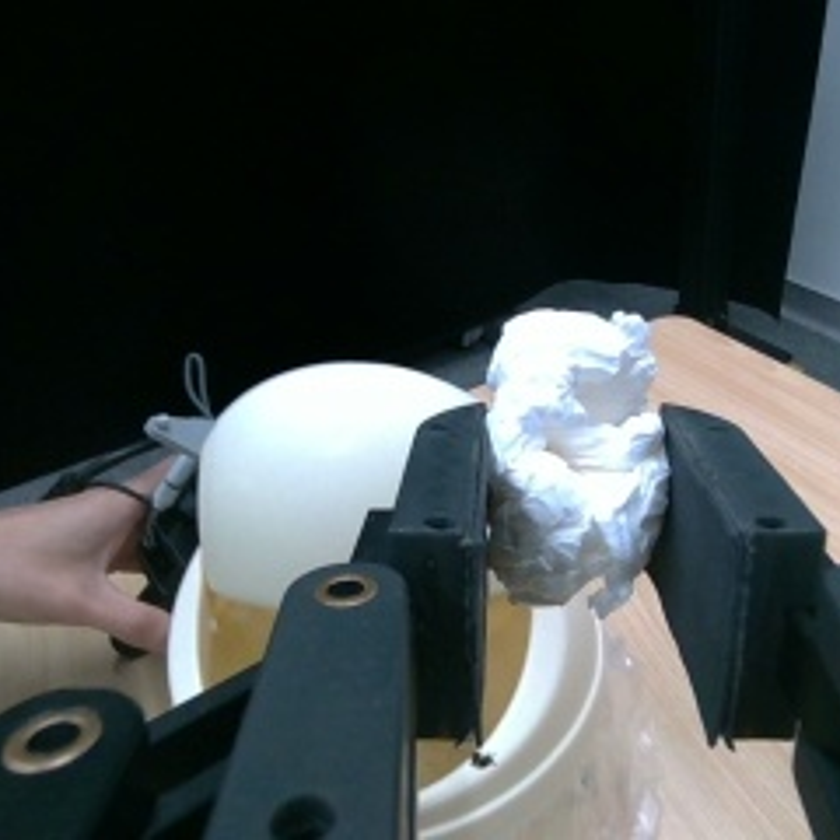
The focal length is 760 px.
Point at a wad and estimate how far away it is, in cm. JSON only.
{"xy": [565, 393], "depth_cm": 9.8}
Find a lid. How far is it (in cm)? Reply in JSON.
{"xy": [295, 474], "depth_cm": 19.3}
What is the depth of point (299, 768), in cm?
4.9
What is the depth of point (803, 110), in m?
1.396
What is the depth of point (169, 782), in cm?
6.2
